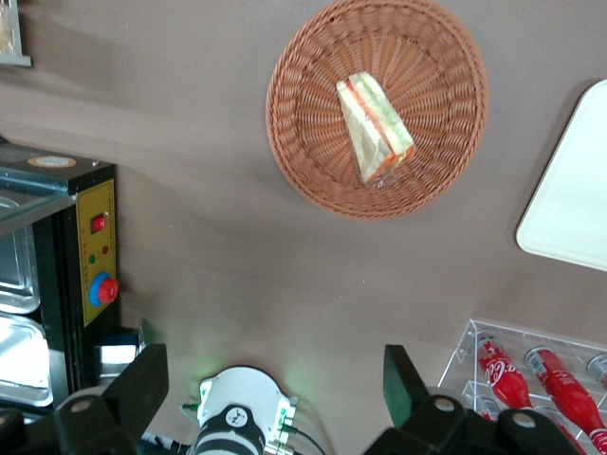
Tell me how far into the scene the yellow panel sits, measured from the camera.
Answer: 558 mm
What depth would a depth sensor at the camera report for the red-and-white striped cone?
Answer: not in this picture
Need depth of the sandwich from the camera.
Answer: 448 mm
Point to the reddish-brown wicker basket, then give the depth in millimetres.
Answer: [303, 161], 552 mm
